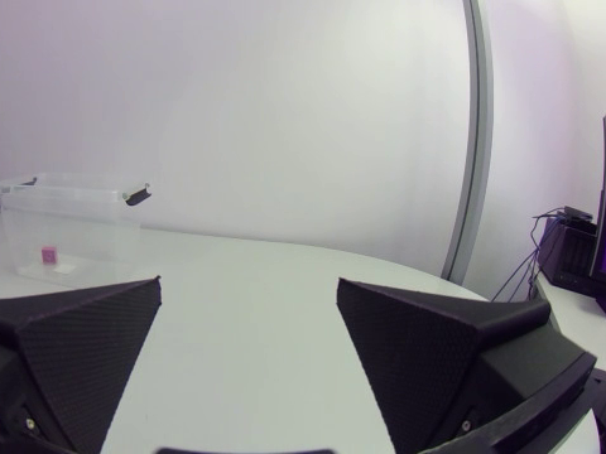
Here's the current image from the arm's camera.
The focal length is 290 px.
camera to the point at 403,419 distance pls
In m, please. 0.063 m.
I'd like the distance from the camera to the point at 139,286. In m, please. 0.077 m.
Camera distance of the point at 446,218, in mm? 923 mm.
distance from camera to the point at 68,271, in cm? 35.2 cm.
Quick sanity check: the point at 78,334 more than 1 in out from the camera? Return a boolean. True
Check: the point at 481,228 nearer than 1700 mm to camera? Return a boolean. True
